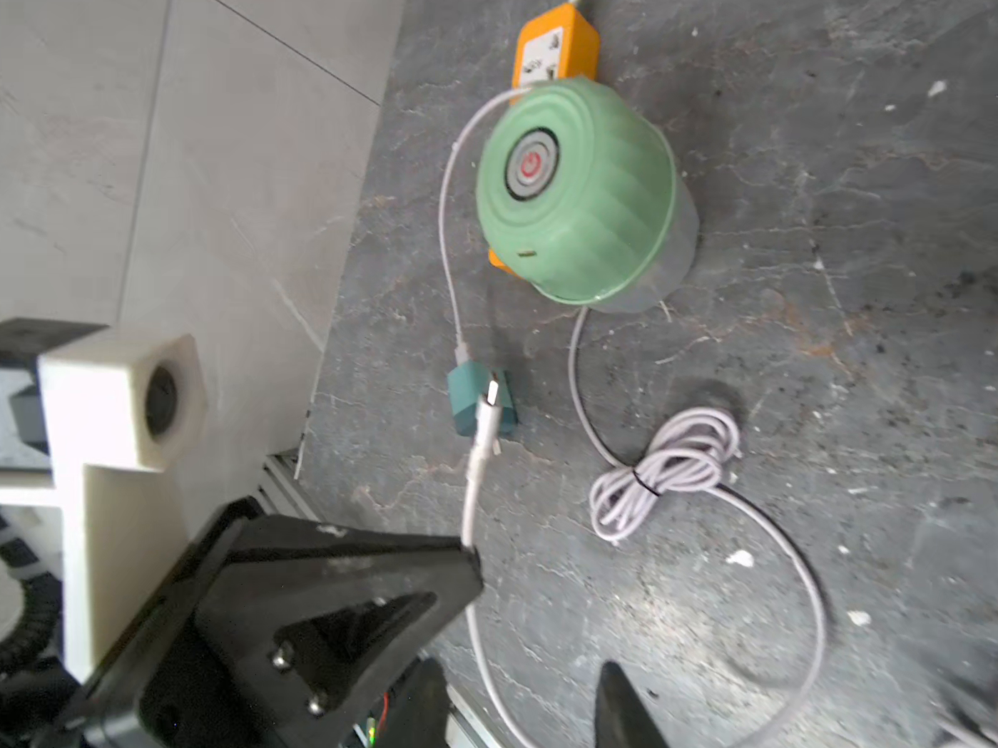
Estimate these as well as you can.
Applying a synthetic depth-of-field filter focused right near the lens, which would lose less detail, the green grinder or the teal plug? -> The green grinder
Would a stick that only spans the distance from the camera to the teal plug be long enough to touch the green grinder from the camera? -> Yes
With y measured downward from the top of the image, whose center has the higher y number, the green grinder or the teal plug? -> The teal plug
